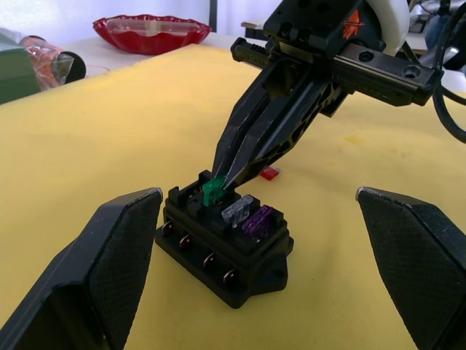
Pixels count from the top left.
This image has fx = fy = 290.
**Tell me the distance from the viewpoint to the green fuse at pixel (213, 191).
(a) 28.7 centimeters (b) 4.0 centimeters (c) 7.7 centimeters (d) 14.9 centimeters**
d

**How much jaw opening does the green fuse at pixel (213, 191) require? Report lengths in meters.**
0.011 meters

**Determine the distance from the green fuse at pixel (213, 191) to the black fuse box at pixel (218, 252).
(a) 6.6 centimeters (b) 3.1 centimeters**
b

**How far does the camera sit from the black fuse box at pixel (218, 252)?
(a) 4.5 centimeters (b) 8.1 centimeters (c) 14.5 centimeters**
c

